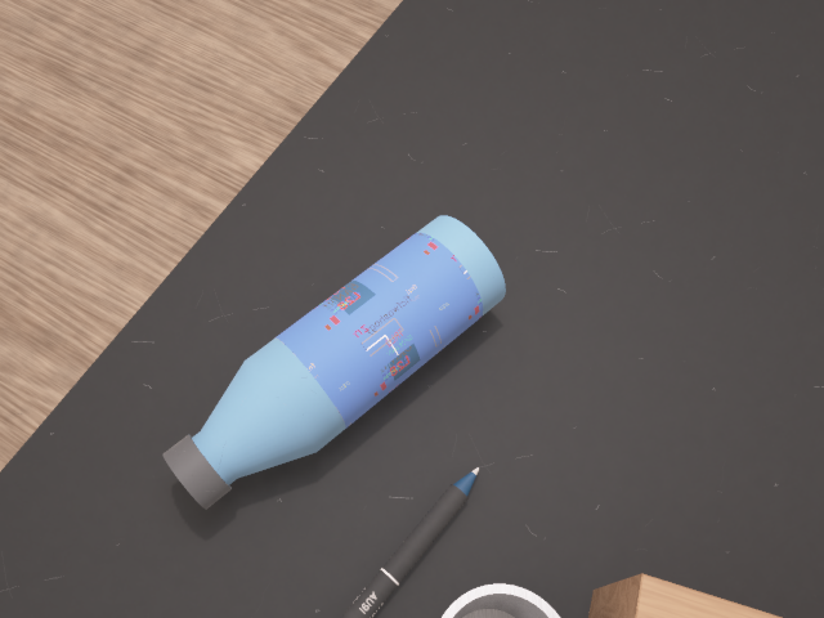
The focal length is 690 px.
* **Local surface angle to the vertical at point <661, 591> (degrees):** 90
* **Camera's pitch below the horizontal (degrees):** 64
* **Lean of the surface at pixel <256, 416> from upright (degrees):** 65
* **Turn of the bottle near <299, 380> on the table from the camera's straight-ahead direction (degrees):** 49
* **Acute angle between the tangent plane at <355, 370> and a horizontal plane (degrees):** 38
